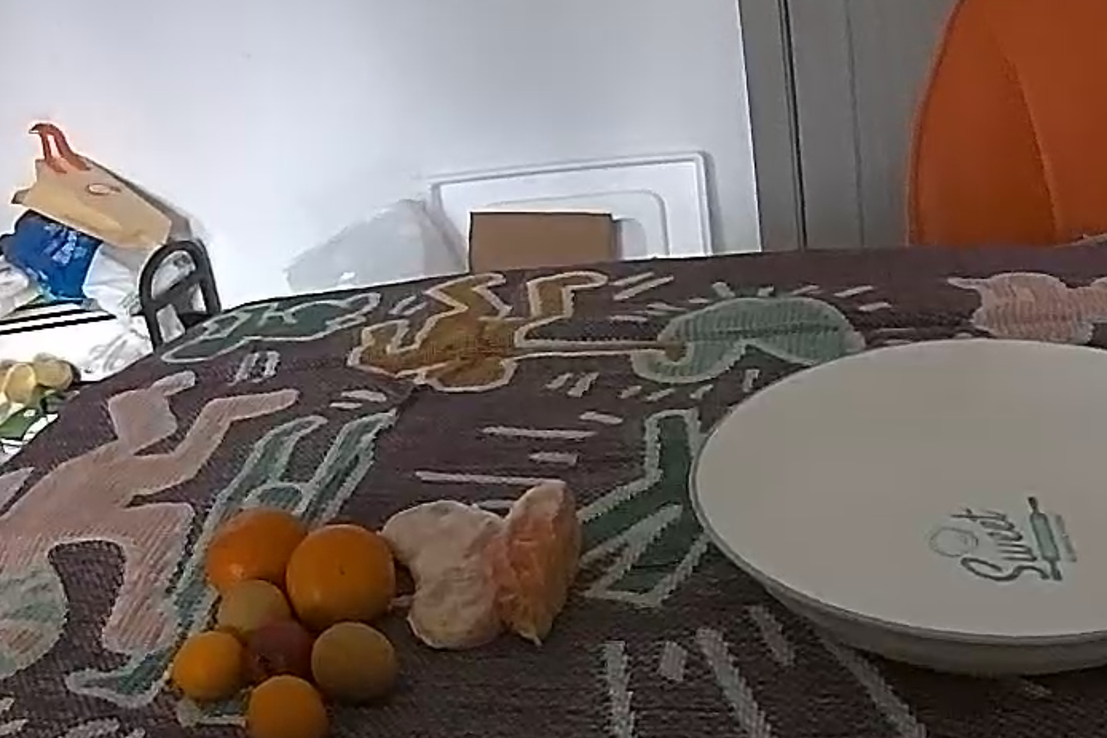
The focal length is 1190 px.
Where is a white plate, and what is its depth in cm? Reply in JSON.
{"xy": [988, 507], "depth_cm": 42.3}
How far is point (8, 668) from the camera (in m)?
0.409
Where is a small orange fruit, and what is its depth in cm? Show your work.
Pixel: (342, 571)
Endpoints: (284, 580), (397, 568)
Size in the image = √((397 - 284)² + (580 - 568)²) = 114 px
Real size ≈ 4.0 cm
Depth = focal length × real size / size in the image = 1190 × 4.0 / 114 = 41.8 cm
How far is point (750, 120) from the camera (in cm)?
182.8
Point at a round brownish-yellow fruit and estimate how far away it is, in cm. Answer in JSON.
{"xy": [350, 659], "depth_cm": 37.1}
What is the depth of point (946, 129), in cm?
85.2
